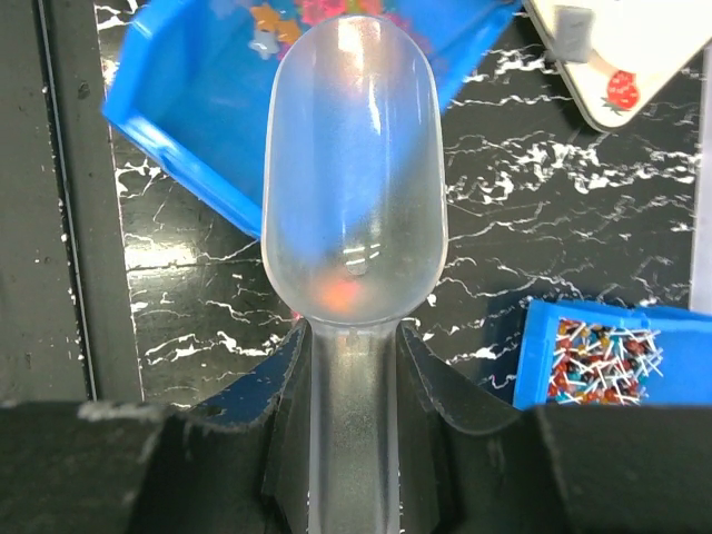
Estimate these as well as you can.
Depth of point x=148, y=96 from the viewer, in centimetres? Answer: Estimated at 26.1 centimetres.
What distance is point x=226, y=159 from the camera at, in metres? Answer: Its depth is about 0.342 metres.
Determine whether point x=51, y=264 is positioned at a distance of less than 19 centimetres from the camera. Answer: No.
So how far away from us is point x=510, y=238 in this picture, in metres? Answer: It's about 0.494 metres away.
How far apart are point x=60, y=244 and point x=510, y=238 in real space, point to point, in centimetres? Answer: It comes to 43.7 centimetres.
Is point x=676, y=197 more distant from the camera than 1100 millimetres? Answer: No.
